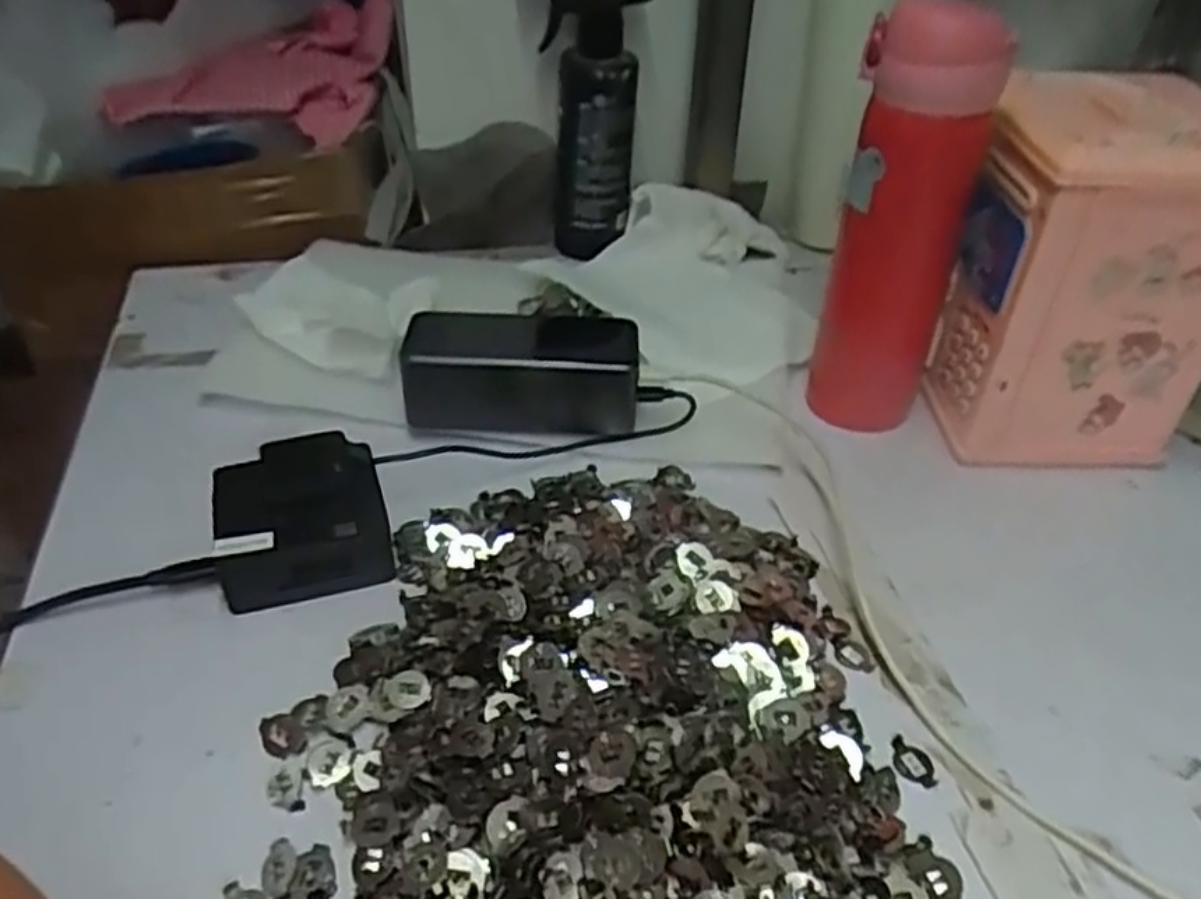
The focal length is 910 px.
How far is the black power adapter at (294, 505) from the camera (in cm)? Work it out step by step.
Endpoints: (213, 537), (385, 502)
Physical span: about 8.3 cm
Apparent span = sqrt((385 - 213)^2 + (537 - 502)^2) = 176 px
Depth = focal length * physical span / apparent span = 910 * 8.3 / 176 = 42.9 cm
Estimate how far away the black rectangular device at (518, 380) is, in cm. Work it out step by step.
Endpoints: (400, 371), (638, 377)
Physical span: about 13.5 cm
Apparent span = sqrt((638 - 400)^2 + (377 - 371)^2) = 238 px
Depth = focal length * physical span / apparent span = 910 * 13.5 / 238 = 51.6 cm
